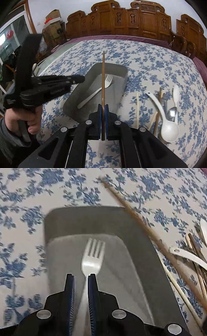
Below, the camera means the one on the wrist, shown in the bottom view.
Estimate depth: the grey metal tray near (58, 223). Give it in m. -> Approx. 0.221 meters.
Between pixel (15, 275) and pixel (108, 218), which is further from where the shot was taken? -> Pixel (108, 218).
In terms of depth, which comes first from the camera: pixel (176, 327) or pixel (57, 238)? -> Pixel (176, 327).
What's the camera depth reading for the white plastic fork near (92, 261), in m? -> Approx. 0.224 meters.
